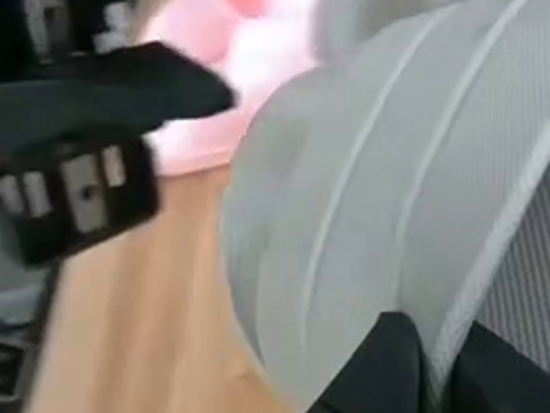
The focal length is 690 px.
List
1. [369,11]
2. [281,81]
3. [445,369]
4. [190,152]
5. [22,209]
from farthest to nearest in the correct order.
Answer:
[190,152], [281,81], [369,11], [22,209], [445,369]

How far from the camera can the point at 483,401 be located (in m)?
0.07

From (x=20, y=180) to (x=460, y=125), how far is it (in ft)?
0.50

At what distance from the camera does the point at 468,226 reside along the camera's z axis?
0.315ft

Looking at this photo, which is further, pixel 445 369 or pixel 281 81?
pixel 281 81

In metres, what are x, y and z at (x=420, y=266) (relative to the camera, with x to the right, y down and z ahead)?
(0.022, 0.009, 0.102)

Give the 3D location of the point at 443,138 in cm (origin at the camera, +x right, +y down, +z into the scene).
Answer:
(2.8, -1.1, 11.1)

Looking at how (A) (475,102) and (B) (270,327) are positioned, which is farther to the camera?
(B) (270,327)

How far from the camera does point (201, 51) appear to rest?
554 millimetres

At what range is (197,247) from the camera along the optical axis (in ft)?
1.71

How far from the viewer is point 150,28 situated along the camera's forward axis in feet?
2.03

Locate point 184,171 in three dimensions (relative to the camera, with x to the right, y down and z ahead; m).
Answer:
(-0.068, -0.027, 0.554)

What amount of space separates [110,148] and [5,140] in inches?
1.17

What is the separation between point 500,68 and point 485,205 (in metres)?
0.03

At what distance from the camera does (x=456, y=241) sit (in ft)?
0.32

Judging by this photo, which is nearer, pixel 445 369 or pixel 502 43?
pixel 445 369

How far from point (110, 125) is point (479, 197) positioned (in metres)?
0.14

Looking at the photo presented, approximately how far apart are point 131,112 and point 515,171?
4.85 inches

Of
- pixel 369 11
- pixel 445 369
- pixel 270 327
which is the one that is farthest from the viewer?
pixel 369 11

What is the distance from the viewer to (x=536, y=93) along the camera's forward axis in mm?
100

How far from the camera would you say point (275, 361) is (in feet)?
0.47

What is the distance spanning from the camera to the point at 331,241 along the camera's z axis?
12.9cm

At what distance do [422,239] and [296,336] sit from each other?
4.1cm
